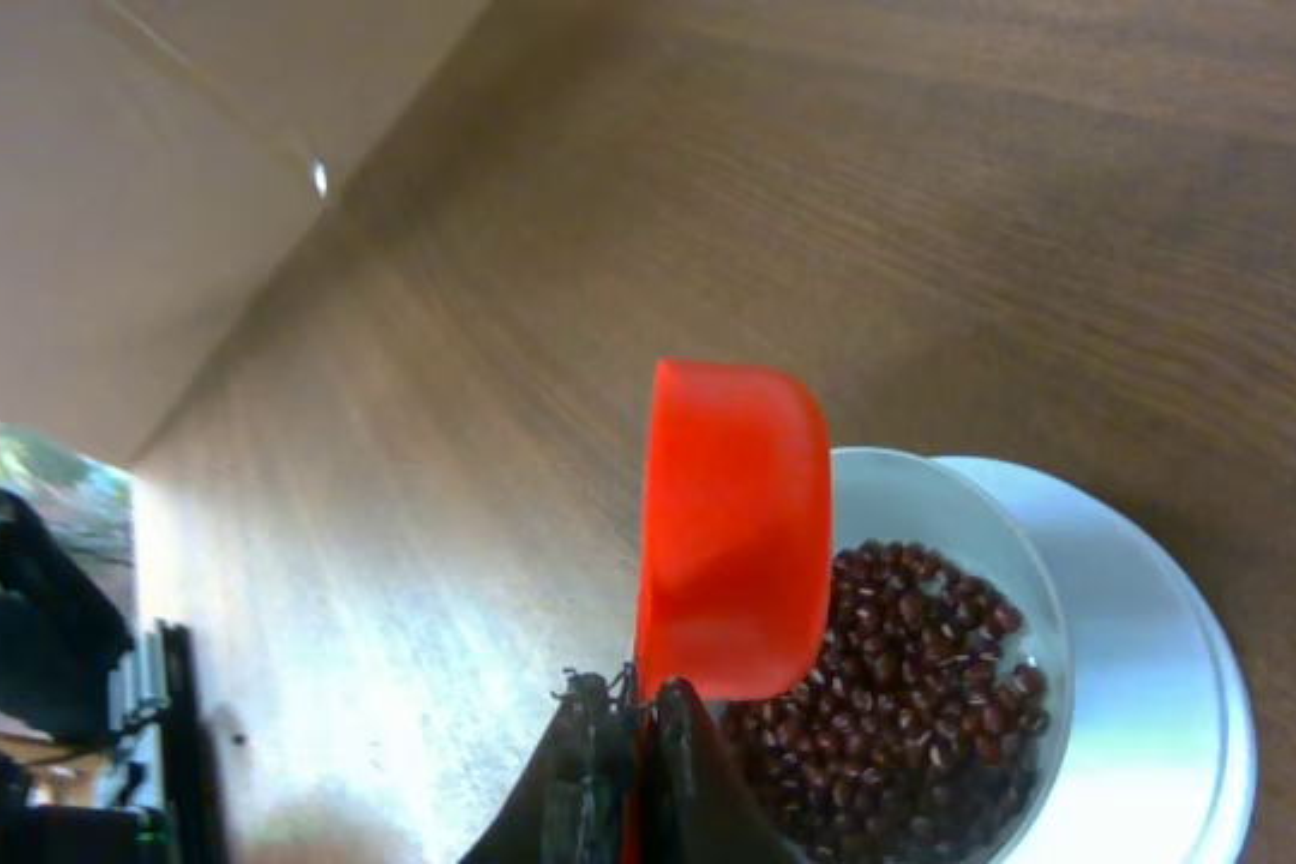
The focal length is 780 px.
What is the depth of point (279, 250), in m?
0.849
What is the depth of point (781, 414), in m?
0.122
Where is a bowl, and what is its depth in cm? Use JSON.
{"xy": [906, 500], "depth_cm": 22.3}
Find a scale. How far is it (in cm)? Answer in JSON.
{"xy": [1150, 802], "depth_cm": 18.5}
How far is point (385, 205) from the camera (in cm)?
75.6
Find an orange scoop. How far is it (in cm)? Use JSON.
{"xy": [735, 512], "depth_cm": 11.1}
